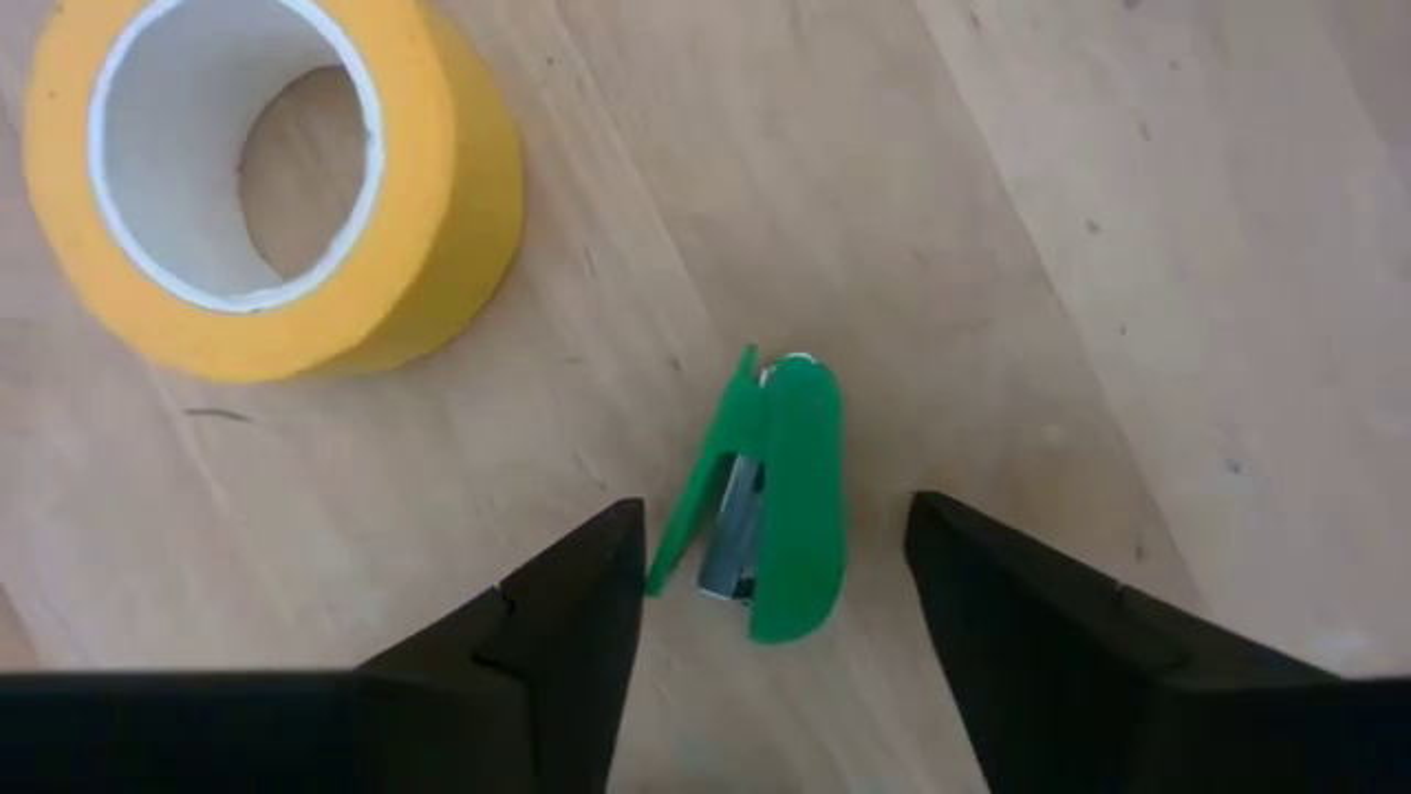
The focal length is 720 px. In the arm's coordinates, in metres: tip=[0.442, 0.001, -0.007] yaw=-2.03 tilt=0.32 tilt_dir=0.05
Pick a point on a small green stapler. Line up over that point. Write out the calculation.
Small green stapler: pixel (768, 506)
Going straight down, the gripper lands at: (779, 523)
Gap right in the image ≈ 0.000 m
Gap up in the image ≈ 0.007 m
Image right, in the arm's axes = (cos(yaw), sin(yaw)) = (cos(-2.03), sin(-2.03)) = (-0.443, -0.896)
Image up, in the arm's axes = (-sin(yaw), cos(yaw)) = (0.896, -0.443)
Move = gap right × image right + gap up × image up = 0.000 × (-0.443, -0.896) + 0.007 × (0.896, -0.443) = (0.006, -0.003) m
New position = tip + move = (0.442, 0.001) + (0.006, -0.003) = (0.448, -0.002) m
Length of the move = √(0.006² + (-0.003)²) = 0.007 m
Lined up before the move (within 0.02 m)? 0.007 < 0.02, so yes
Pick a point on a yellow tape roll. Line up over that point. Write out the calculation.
Yellow tape roll: pixel (265, 179)
Going straight down, the gripper lands at: (779, 523)
Gap right in the image ≈ -0.077 m
Gap up in the image ≈ 0.051 m
Image right, in the arm's axes = (cos(yaw), sin(yaw)) = (cos(-2.03), sin(-2.03)) = (-0.443, -0.896)
Image up, in the arm's axes = (-sin(yaw), cos(yaw)) = (0.896, -0.443)
Move = gap right × image right + gap up × image up = -0.077 × (-0.443, -0.896) + 0.051 × (0.896, -0.443) = (0.080, 0.046) m
New position = tip + move = (0.442, 0.001) + (0.080, 0.046) = (0.522, 0.047) m
Length of the move = √(0.080² + 0.046²) = 0.092 m
Lined up before the move (within 0.02 m)? 0.092 ≥ 0.02, so no
